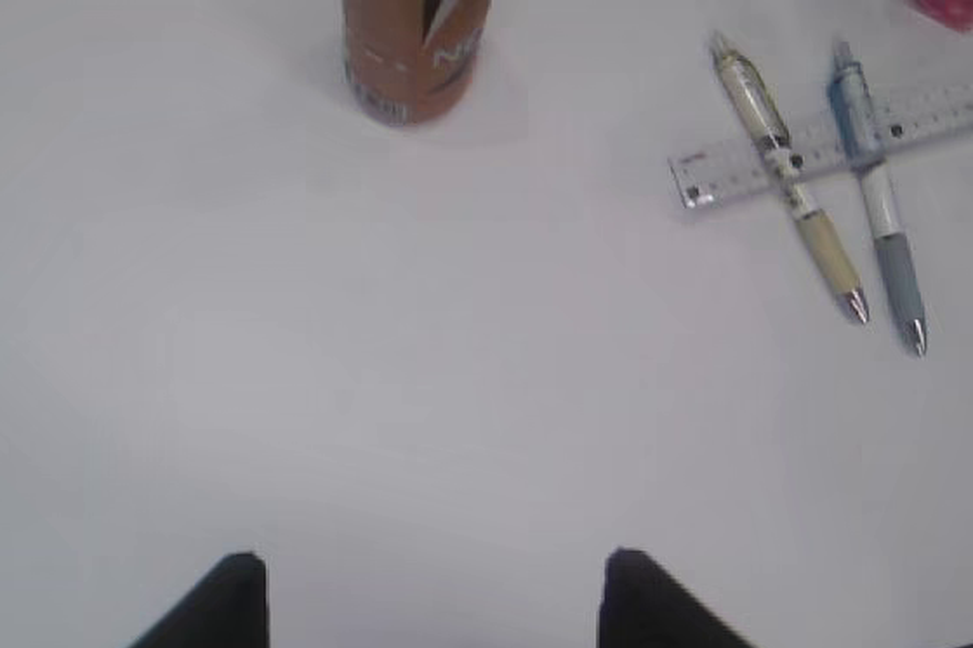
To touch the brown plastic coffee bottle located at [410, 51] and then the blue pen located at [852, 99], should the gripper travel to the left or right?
Right.
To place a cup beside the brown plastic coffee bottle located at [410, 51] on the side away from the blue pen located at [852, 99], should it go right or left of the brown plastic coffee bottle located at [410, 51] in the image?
Left.
